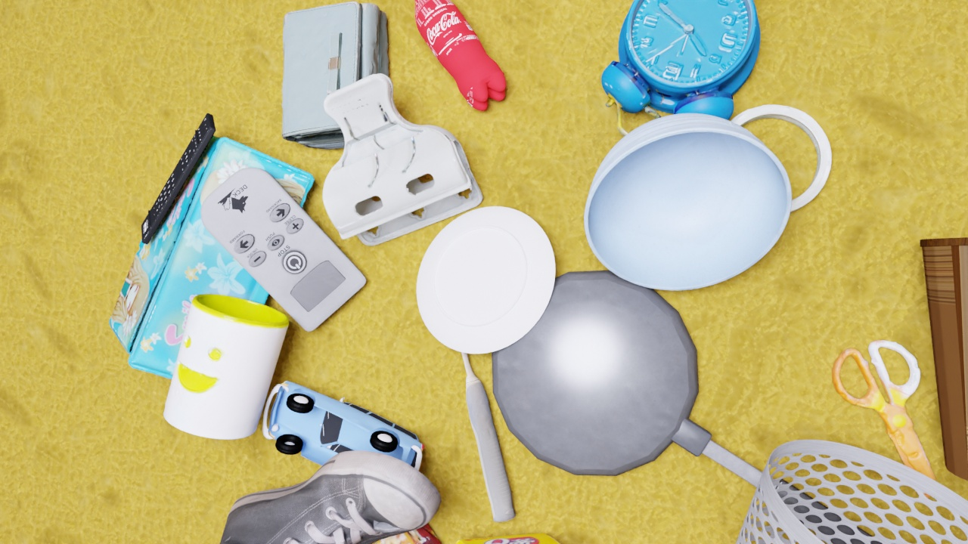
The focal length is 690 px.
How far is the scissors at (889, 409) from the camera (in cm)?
54.4
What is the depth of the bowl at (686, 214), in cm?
54.7
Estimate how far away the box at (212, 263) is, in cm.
66.0
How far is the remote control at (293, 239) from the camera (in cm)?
62.9
